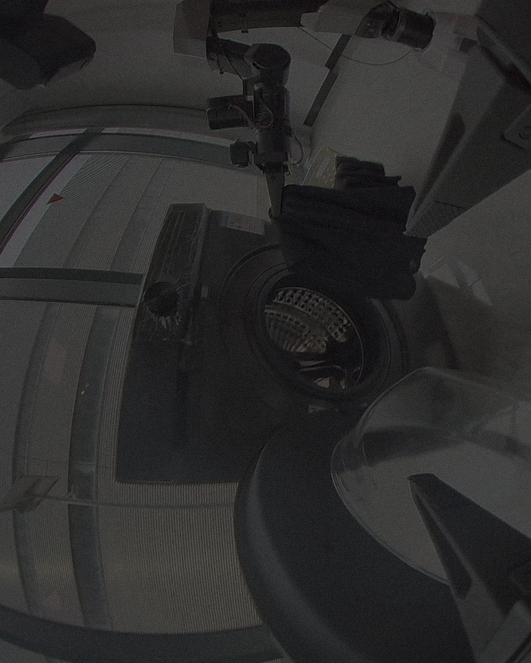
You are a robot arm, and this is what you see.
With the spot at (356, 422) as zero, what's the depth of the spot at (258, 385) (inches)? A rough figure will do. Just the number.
3
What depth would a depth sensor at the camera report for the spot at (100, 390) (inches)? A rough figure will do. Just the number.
35
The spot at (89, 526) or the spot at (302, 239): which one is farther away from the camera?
spot at (89, 526)
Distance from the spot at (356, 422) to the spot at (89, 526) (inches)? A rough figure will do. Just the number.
40
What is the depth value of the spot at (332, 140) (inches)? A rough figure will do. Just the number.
64
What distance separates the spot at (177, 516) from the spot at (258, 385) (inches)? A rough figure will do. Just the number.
29
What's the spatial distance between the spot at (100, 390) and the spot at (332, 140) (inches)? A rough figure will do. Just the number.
86
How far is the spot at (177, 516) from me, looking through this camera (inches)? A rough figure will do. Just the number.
29
